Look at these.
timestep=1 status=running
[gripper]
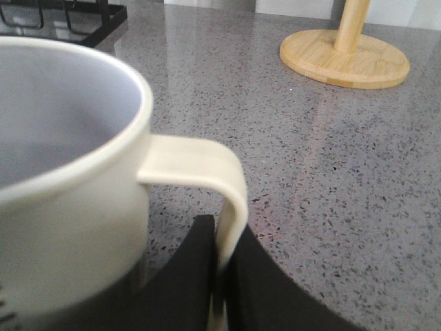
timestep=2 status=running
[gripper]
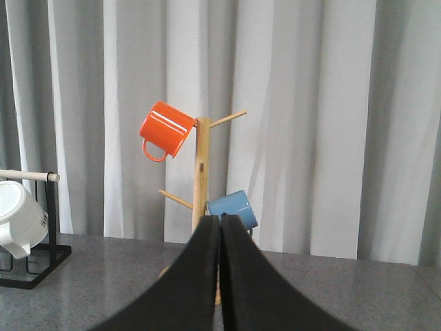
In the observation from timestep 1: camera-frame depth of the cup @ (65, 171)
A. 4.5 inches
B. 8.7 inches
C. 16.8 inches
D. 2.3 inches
D
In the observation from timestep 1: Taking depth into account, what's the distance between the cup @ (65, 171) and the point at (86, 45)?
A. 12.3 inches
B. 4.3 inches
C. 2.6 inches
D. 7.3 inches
A
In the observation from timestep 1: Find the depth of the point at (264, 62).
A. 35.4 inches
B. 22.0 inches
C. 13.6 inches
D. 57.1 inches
C
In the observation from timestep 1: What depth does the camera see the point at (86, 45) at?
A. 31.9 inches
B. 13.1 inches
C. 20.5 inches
B
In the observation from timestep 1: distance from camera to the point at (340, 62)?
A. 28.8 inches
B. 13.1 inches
B
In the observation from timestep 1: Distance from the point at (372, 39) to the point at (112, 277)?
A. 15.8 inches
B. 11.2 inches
A
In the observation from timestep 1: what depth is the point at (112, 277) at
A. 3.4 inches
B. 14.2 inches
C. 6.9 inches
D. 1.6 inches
A
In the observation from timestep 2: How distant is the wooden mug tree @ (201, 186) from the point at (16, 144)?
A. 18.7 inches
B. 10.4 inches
A
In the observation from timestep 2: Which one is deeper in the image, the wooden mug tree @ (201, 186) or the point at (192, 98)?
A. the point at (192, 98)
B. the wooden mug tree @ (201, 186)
A
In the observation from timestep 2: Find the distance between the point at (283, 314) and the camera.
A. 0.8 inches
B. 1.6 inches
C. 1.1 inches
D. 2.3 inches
D
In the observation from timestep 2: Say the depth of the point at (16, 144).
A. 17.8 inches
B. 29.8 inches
B
